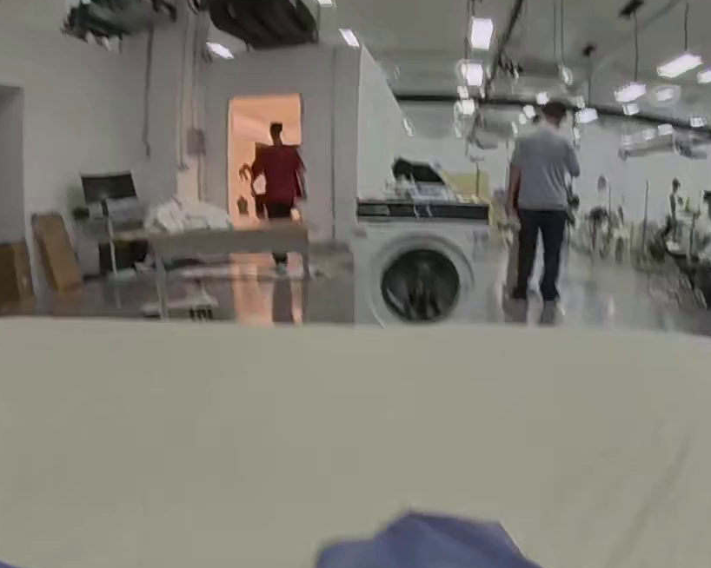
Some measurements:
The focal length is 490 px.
- Give me the depth of the spot at column 461, row 422.
a) 59.7 cm b) 193.5 cm c) 348.3 cm d) 107.5 cm
- a
- How far is it from the spot at column 37, row 223 over to the spot at column 461, row 422?
a) 169.1 cm b) 583.8 cm c) 255.5 cm d) 386.3 cm
- b
- distance camera the spot at column 37, row 223
a) 1004.2 cm b) 496.5 cm c) 349.2 cm d) 706.1 cm
- b
- does the camera sit more than 95 cm from the spot at column 275, row 412
a) No b) Yes
- a
- Depth to the spot at column 164, row 527, please.
a) 40.3 cm b) 21.5 cm
- a
- Depth of the spot at column 370, row 134 from the viewer?
a) 477.0 cm b) 739.6 cm
- b
- Can you estimate how far the spot at column 286, row 540 is from the spot at column 275, row 412?
a) 44.0 cm b) 26.9 cm c) 72.2 cm
- b
